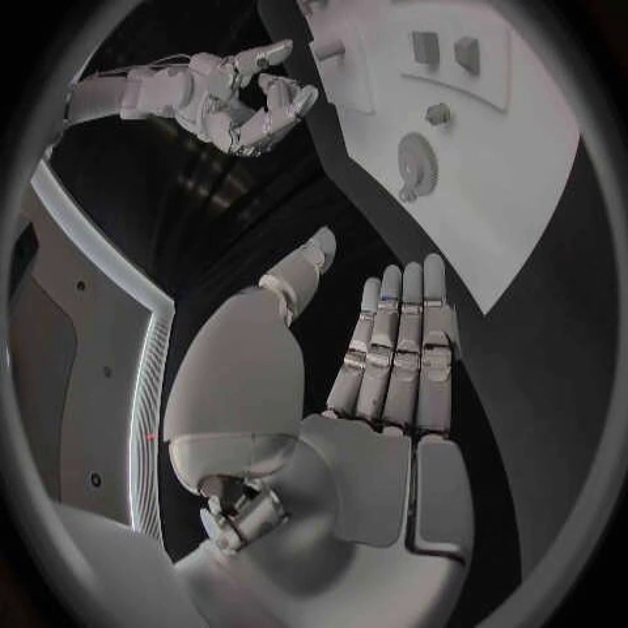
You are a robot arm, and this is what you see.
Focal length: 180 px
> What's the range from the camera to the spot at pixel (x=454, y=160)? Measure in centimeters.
The camera is 11.2 cm from the spot at pixel (x=454, y=160).
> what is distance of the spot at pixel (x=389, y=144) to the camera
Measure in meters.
Roughly 0.202 m from the viewpoint.
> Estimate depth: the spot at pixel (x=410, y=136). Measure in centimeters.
It's roughly 14.6 cm from the lens.
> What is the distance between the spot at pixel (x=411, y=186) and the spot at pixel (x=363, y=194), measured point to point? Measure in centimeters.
roughly 29.4 cm
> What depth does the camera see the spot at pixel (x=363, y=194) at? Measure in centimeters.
43.5 cm, roughly.
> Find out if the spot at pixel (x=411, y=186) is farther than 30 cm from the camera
no
